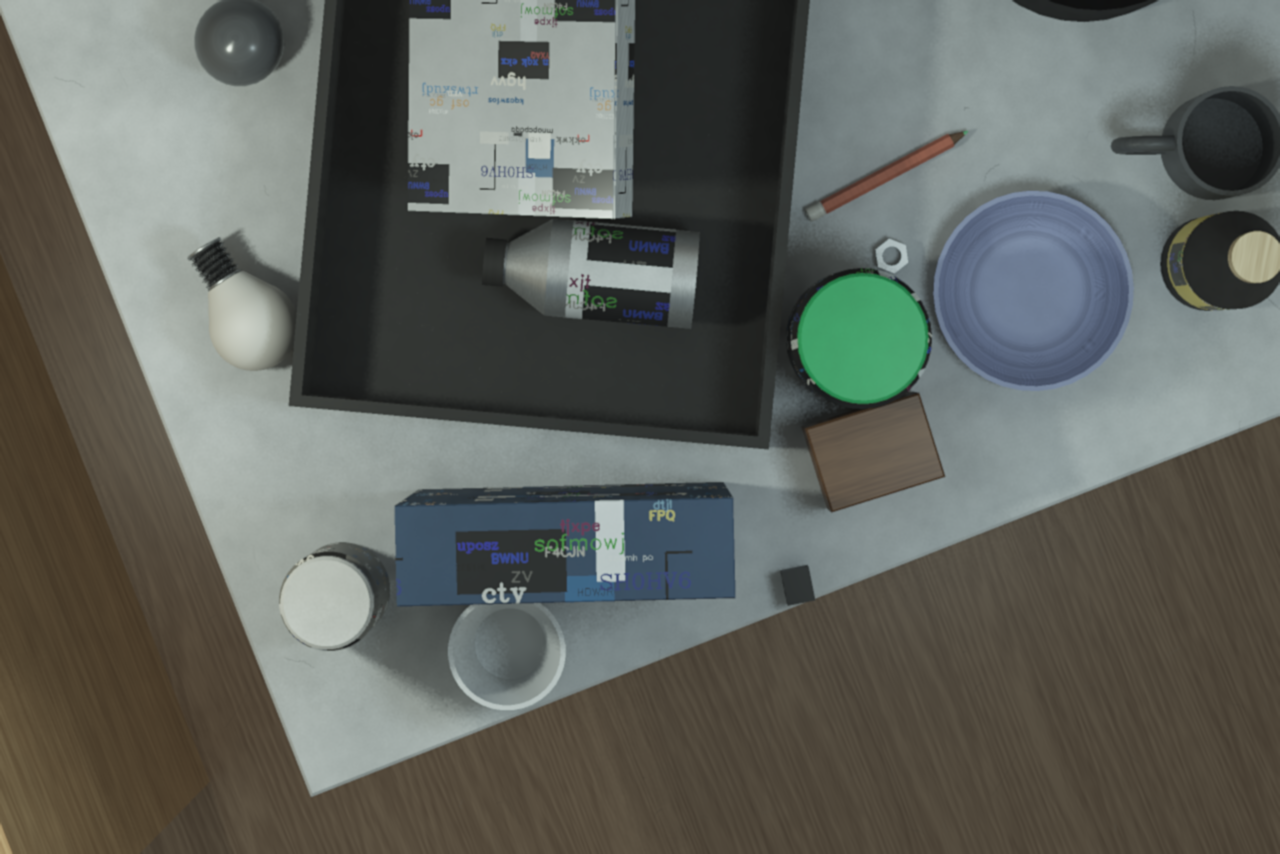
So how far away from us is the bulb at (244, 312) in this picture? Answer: Approximately 280 cm
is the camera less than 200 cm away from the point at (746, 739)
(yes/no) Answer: No
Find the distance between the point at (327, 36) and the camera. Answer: Approximately 277 cm
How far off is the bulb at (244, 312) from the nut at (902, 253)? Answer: Approximately 42 cm
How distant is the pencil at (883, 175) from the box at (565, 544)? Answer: Approximately 41 cm
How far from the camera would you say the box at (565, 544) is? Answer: Approximately 256 cm
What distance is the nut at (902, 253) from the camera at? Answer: Approximately 284 cm
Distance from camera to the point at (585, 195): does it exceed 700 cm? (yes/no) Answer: No
